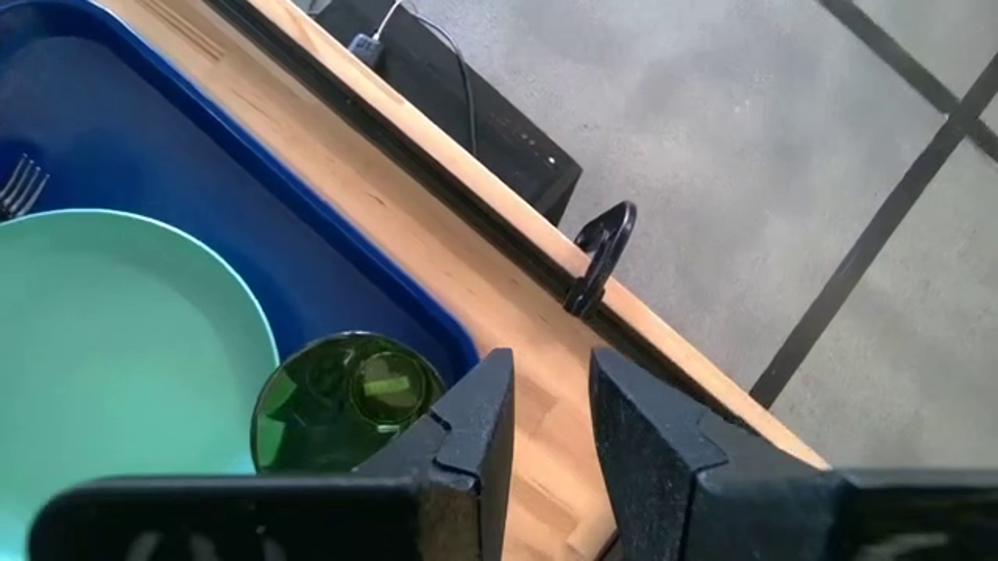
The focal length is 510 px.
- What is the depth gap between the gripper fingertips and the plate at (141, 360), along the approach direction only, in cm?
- about 22.3 cm
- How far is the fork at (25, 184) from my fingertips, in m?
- about 0.447 m
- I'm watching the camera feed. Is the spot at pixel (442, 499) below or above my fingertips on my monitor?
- below
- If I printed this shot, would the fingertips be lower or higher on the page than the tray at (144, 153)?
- lower
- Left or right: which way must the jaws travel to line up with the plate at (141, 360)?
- left
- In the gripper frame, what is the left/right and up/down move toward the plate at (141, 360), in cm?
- 27.6 cm left, 12.5 cm down
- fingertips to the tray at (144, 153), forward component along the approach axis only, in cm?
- about 28.7 cm
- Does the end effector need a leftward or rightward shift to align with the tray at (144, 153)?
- left
